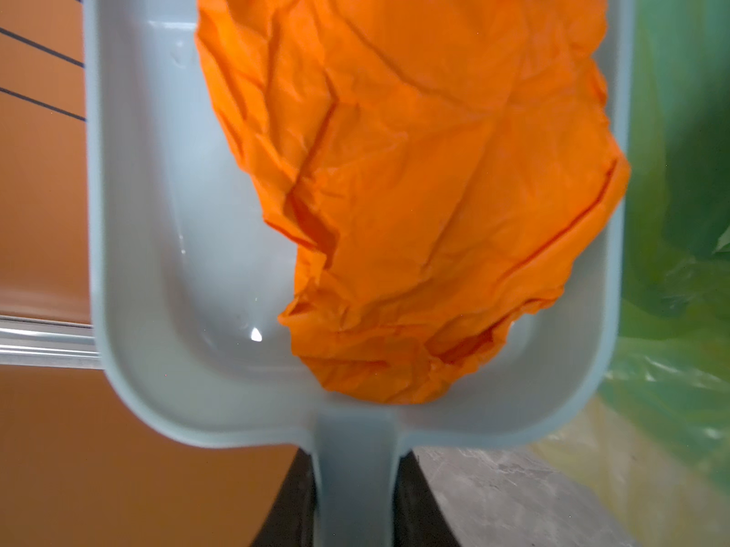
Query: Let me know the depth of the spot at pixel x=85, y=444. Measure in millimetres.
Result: 379
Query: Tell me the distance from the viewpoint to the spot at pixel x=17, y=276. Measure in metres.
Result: 0.34
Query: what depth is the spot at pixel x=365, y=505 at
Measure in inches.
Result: 3
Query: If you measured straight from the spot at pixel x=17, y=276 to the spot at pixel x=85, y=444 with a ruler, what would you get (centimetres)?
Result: 21
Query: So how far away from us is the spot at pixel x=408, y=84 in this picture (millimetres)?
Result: 63
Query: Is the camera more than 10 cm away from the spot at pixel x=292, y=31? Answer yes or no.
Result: no
